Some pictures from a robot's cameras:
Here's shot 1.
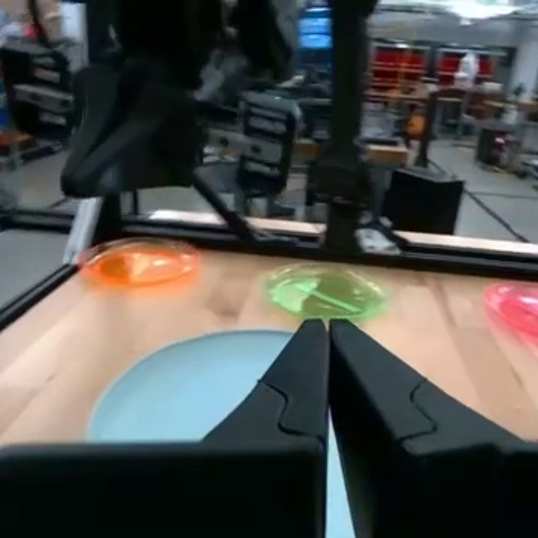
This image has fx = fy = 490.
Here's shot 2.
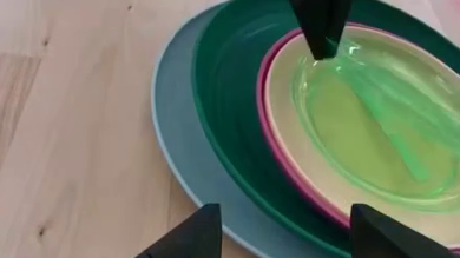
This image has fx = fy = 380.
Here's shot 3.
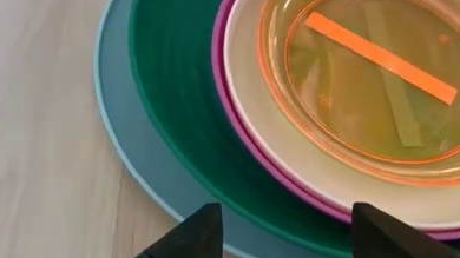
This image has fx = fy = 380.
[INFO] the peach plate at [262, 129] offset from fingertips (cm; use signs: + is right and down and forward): [-0.5, -0.9, 7.6]
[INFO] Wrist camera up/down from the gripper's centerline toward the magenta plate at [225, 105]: up
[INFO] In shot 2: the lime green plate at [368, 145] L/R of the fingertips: right
